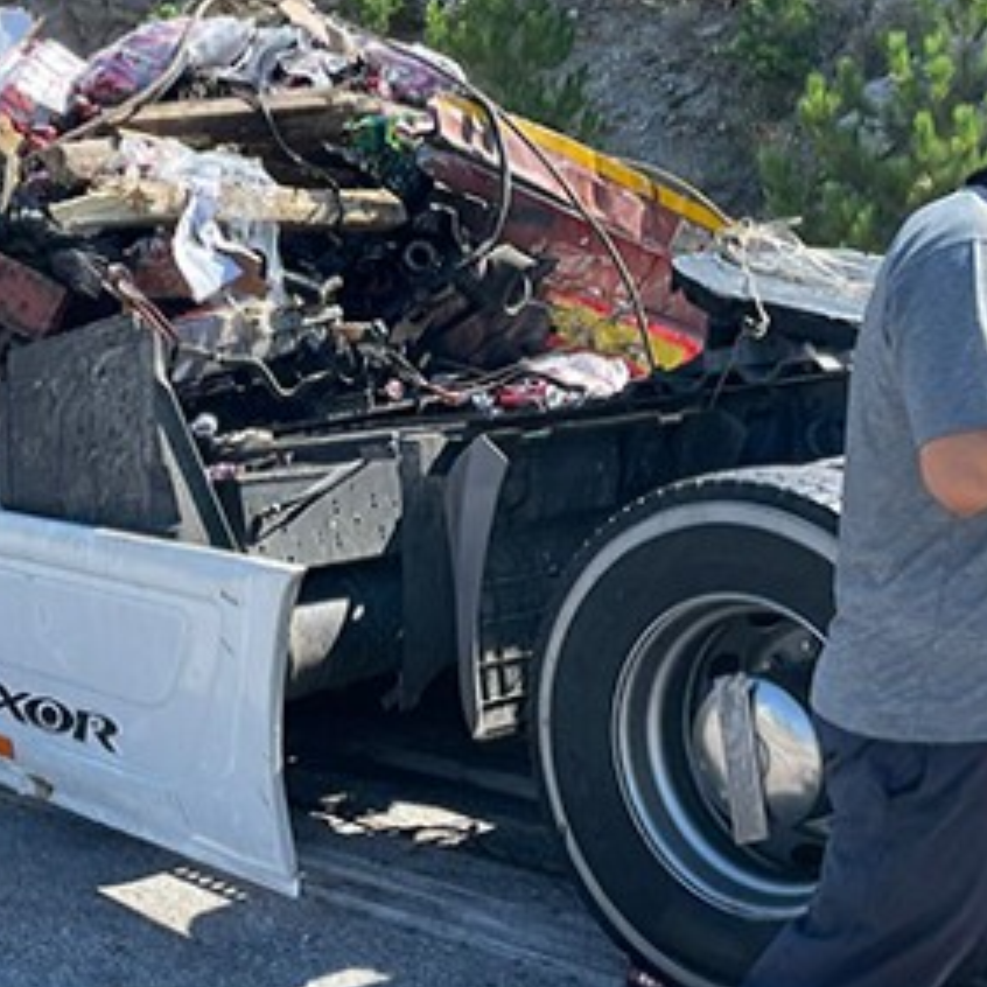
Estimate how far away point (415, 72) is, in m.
6.887
